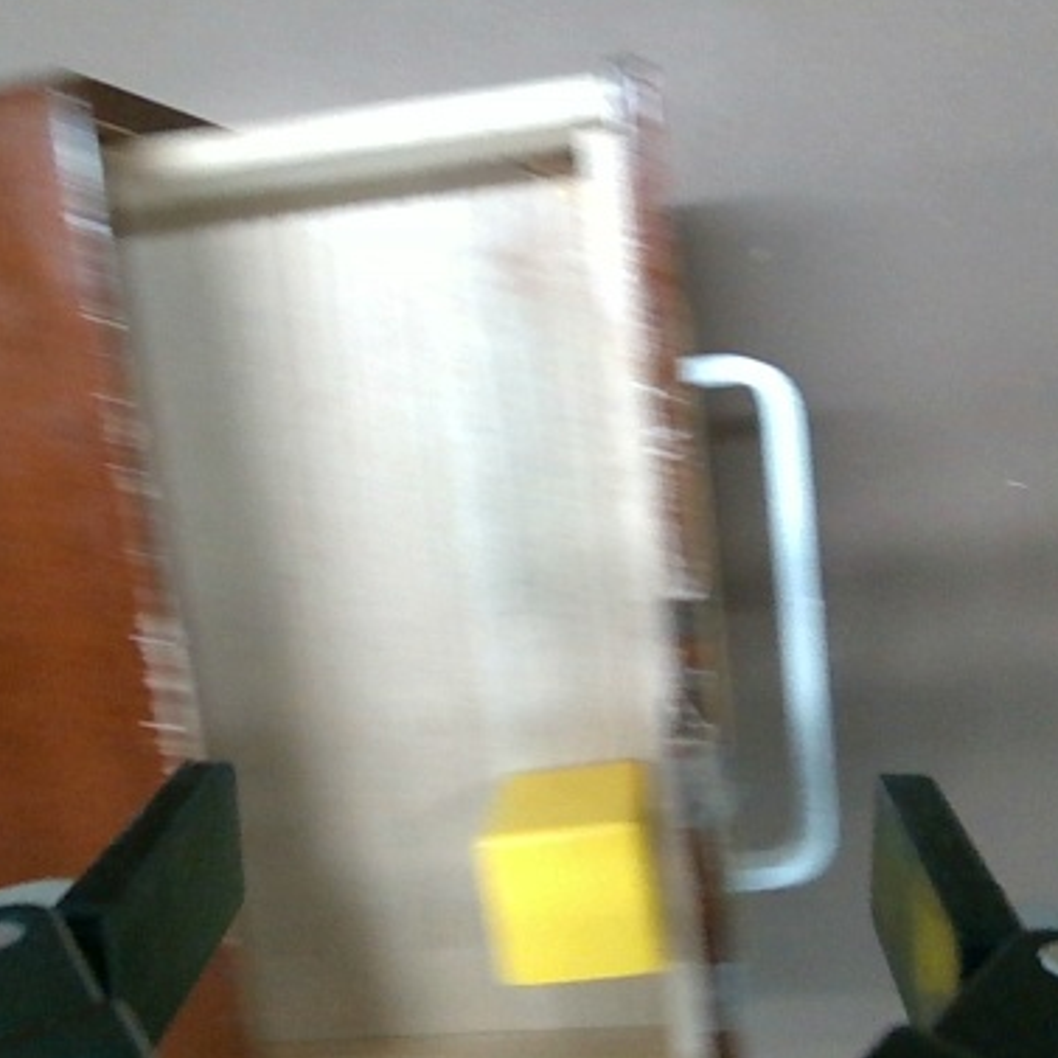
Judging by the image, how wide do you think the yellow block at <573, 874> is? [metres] approx. 0.051 metres
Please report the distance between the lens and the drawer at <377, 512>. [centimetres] approx. 34.2 centimetres
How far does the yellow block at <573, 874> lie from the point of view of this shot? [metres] approx. 0.301 metres
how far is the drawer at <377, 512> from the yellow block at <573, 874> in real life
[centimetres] approx. 12.2 centimetres
